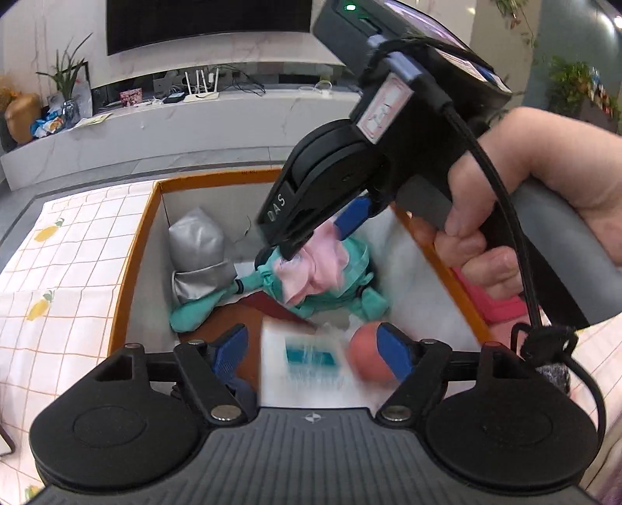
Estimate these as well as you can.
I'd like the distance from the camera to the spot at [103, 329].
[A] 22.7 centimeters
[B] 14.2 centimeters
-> [A]
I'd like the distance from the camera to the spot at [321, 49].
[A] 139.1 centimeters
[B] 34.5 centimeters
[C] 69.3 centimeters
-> [A]
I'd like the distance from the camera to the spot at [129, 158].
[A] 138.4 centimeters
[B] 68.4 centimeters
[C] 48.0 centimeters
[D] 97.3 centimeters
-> [A]
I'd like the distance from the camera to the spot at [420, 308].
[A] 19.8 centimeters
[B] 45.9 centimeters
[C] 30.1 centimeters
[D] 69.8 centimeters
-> [A]
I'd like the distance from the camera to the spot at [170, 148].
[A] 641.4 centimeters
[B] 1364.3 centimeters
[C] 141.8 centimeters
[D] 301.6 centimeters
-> [C]
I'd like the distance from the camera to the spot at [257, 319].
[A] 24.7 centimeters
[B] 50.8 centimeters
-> [A]
